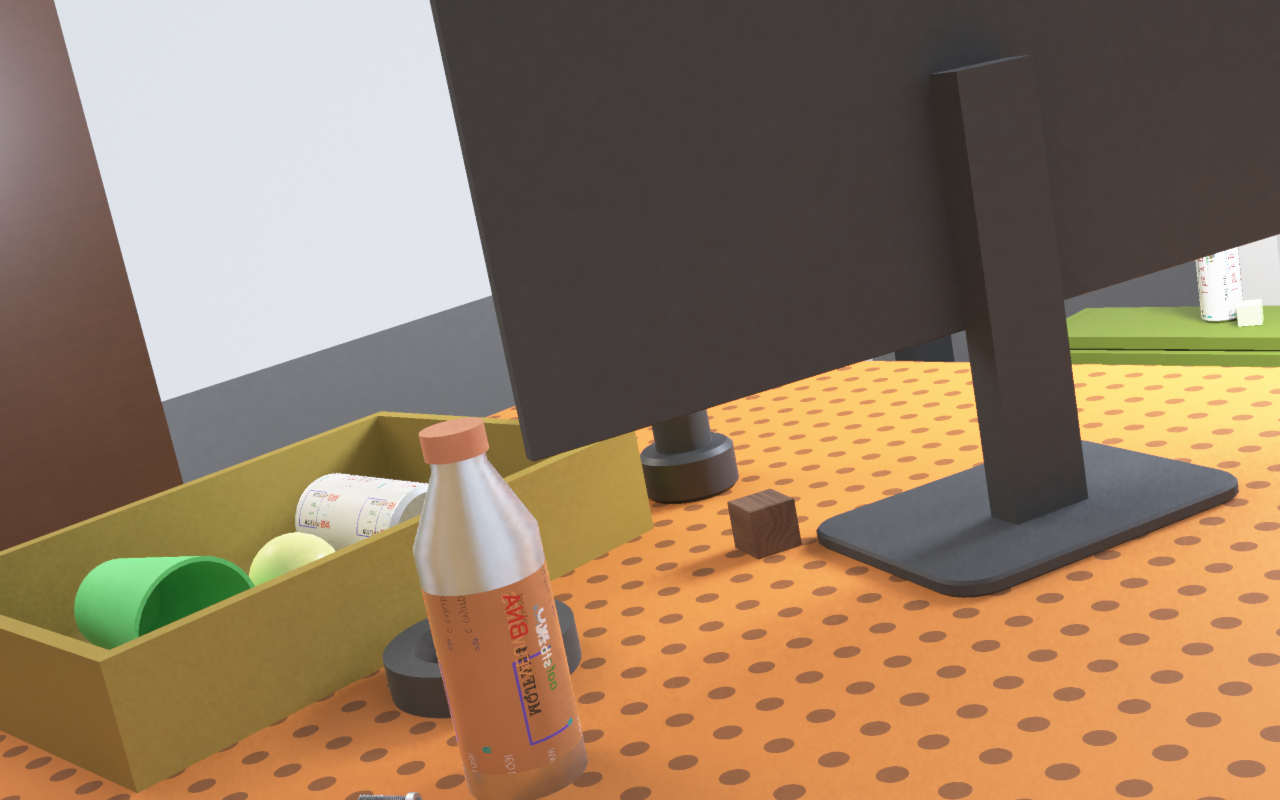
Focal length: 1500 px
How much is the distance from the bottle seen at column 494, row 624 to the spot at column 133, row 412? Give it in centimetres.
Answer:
I'd say 191.0 centimeters.
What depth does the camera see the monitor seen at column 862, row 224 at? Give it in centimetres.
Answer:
Roughly 85.5 centimeters from the viewpoint.
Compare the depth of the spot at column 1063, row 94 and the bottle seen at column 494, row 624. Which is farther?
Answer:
The spot at column 1063, row 94 lies farther out.
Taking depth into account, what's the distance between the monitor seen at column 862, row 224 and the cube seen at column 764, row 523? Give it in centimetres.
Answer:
20.8 centimeters
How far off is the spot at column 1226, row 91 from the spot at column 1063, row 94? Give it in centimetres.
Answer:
About 13.3 centimeters apart.
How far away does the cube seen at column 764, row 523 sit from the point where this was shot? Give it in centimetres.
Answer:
The cube seen at column 764, row 523 sits about 95.1 centimeters away.
